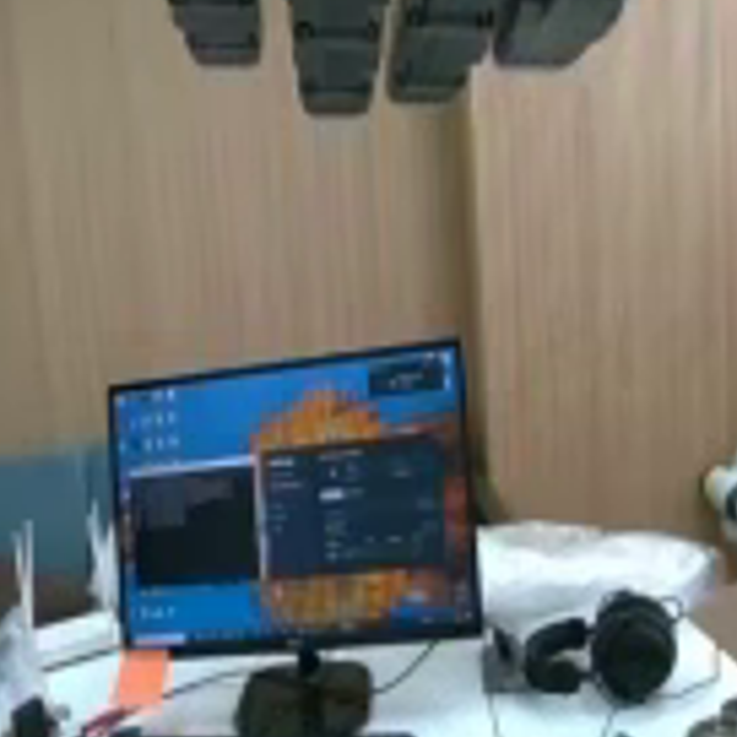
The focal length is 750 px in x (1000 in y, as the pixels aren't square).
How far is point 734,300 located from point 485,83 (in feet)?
3.638

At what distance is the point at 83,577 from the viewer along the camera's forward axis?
2391 mm

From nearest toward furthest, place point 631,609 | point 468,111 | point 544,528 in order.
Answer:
point 631,609
point 544,528
point 468,111

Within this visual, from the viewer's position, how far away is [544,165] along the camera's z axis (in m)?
2.632

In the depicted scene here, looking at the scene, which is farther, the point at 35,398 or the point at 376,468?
the point at 35,398

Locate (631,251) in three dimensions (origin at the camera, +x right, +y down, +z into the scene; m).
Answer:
(0.901, -0.303, 2.678)

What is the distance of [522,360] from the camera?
2.669m

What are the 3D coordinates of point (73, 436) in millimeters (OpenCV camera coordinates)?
(-1143, 198, 2773)

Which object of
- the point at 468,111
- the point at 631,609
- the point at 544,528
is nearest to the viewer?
the point at 631,609

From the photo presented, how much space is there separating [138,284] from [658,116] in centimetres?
190.8

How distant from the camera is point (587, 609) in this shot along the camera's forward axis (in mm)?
1191

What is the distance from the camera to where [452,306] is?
9.414 ft

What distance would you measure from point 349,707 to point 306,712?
0.064 metres

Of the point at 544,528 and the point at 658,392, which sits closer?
the point at 544,528

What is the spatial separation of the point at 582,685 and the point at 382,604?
308mm

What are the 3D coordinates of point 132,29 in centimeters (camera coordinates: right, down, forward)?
(-87.3, -94.7, 268.8)

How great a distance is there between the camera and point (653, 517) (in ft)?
8.971

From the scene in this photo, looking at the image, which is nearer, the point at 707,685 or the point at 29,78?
the point at 707,685

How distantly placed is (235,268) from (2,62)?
3.438 feet

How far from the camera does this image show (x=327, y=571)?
43.31 inches

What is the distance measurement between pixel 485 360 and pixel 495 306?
14.7 cm

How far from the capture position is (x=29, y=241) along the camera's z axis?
8.898 ft

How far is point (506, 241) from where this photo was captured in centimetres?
263.9
